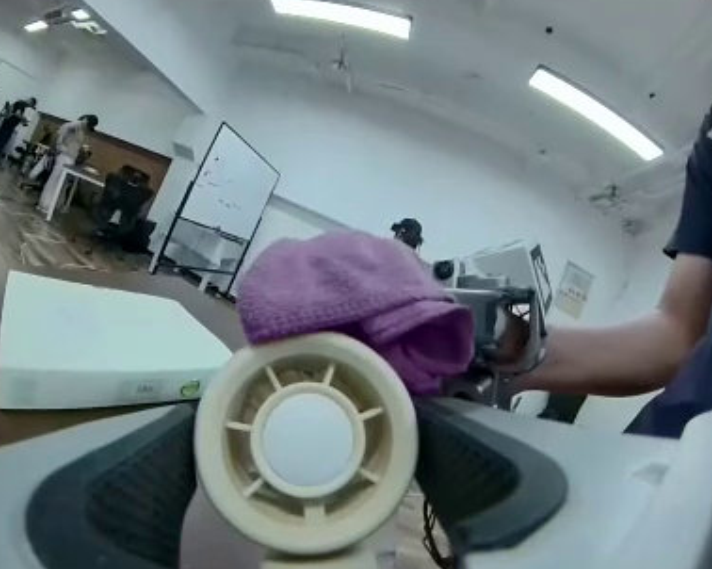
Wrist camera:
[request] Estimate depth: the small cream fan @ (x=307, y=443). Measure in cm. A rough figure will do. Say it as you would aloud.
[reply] Eight centimetres.
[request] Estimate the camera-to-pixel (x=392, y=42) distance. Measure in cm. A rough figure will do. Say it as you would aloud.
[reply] Two hundred thirty-eight centimetres.
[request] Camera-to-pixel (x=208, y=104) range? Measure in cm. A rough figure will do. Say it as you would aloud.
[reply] Two hundred ninety-five centimetres.
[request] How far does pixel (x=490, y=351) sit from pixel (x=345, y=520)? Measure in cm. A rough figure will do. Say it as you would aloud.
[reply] Sixteen centimetres.
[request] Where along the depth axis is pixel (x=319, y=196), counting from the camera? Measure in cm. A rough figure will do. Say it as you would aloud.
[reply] Three hundred nineteen centimetres.
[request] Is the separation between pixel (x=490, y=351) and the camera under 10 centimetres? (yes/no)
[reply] No.
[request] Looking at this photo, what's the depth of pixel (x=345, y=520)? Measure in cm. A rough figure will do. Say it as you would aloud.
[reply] Seven centimetres.
